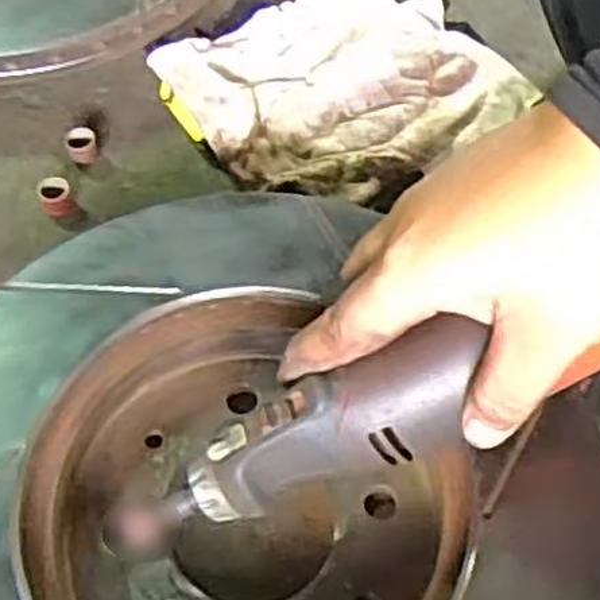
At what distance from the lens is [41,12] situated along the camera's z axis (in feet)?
1.527

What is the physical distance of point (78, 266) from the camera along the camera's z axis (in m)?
0.382

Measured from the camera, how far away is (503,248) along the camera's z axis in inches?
10.34

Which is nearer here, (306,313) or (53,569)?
(53,569)

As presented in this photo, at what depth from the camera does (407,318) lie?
0.285 m

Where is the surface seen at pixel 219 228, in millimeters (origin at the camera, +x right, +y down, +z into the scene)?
(-34, -31, 391)

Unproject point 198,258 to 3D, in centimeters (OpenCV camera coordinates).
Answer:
(-4.1, -1.8, 38.5)

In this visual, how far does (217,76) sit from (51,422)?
0.670 ft

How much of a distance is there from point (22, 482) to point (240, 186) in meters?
0.182

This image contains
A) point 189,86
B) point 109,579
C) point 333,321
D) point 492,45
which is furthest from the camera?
point 492,45

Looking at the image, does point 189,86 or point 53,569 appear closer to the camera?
point 53,569

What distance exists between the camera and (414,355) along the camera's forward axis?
30.5 cm

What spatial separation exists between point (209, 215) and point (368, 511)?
0.137m

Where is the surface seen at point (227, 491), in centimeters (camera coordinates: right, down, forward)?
(-2.5, 6.5, 32.7)

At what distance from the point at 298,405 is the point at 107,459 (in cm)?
10.0

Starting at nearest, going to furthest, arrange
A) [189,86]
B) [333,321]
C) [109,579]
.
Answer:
[333,321]
[109,579]
[189,86]

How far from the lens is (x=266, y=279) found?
14.99 inches

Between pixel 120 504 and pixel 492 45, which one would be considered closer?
pixel 120 504

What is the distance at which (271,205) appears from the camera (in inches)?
15.67

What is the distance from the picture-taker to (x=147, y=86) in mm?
489

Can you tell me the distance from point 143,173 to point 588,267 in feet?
0.866

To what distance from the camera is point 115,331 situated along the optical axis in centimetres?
36.6

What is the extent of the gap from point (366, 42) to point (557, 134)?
0.247 m
